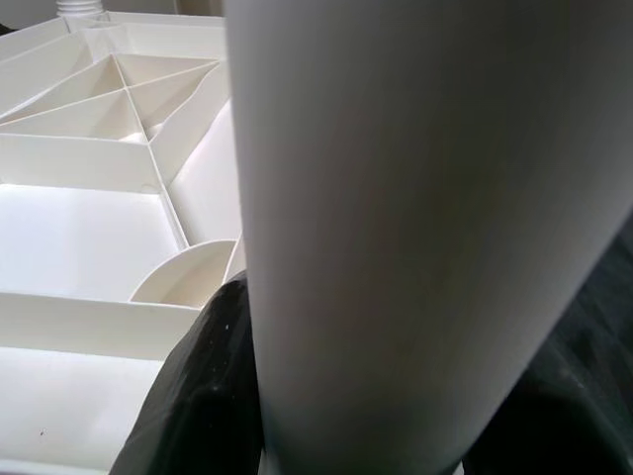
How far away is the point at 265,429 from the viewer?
63mm

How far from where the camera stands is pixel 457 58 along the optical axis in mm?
39

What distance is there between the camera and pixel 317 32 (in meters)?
0.041

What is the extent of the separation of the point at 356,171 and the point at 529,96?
0.019 m

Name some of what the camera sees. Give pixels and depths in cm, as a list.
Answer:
- leg [415,228]: 4.9 cm

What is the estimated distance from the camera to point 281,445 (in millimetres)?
62

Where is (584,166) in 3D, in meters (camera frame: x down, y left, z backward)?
(-0.008, -0.030, -0.045)

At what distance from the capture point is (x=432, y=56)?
0.040 meters

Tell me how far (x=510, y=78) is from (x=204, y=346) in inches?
2.07

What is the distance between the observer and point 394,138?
44 mm

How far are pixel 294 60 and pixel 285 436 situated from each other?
0.053 meters

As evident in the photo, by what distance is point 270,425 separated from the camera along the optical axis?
6.1cm

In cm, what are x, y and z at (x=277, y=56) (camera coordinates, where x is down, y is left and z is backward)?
(-2.0, 0.4, -4.5)

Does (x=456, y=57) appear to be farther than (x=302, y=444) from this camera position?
No

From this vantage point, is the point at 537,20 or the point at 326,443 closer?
the point at 537,20

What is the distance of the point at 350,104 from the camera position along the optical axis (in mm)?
44
